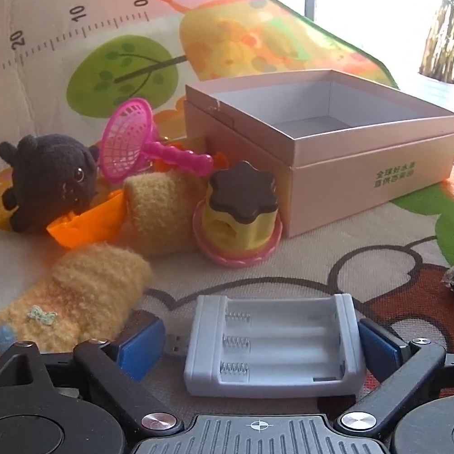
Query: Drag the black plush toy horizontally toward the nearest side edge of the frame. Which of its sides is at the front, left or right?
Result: left
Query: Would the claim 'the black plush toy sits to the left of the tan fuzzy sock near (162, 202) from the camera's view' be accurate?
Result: yes
